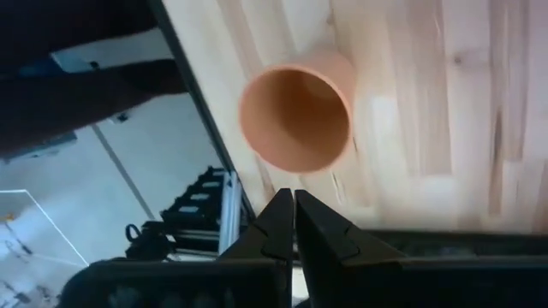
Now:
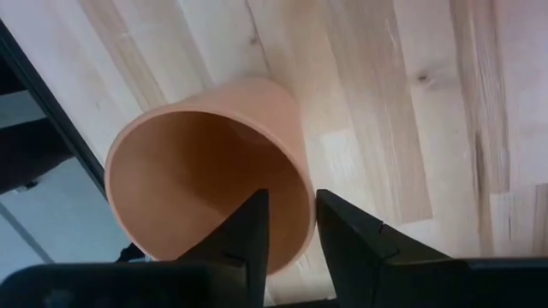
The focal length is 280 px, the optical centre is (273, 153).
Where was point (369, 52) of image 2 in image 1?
[417, 37]
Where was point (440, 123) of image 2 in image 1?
[468, 98]
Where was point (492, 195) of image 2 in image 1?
[506, 162]
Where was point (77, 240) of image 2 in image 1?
[153, 170]
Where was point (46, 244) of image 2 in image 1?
[130, 169]
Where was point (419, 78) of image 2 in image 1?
[455, 61]
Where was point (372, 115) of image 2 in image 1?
[413, 87]
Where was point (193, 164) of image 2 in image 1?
[278, 105]
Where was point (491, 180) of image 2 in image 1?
[506, 150]
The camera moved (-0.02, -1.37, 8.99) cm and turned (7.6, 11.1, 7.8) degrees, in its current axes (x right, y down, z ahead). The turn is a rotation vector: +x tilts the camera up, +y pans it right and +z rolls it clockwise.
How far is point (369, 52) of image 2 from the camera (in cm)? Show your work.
In image 1: (417, 37)
Lens distortion: small
Corrected for the turn = (417, 37) rotated by (-7.6, -11.1, -7.8) degrees = (337, 72)
Shift in x = 337 - 369 = -32 px
Pixels from centre = 337 - 273 = 64 px
Depth = (focal length * move right - pixels from centre * move ahead) / shift = (280 * (-0.02) - 64 * 8.99) / (-32) = (-5.6 - 575.36) / (-32) = -580.96 / (-32) = 18.2 cm
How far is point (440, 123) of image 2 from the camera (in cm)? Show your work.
In image 1: (468, 98)
Lens distortion: small
Corrected for the turn = (468, 98) rotated by (-7.6, -11.1, -7.8) degrees = (388, 120)
Shift in x = 388 - 440 = -52 px
Pixels from centre = 388 - 273 = 115 px
Depth = (focal length * move right - pixels from centre * move ahead) / shift = (280 * (-0.02) - 115 * 8.99) / (-52) = (-5.6 - 1033.85) / (-52) = -1039.45 / (-52) = 20.0 cm
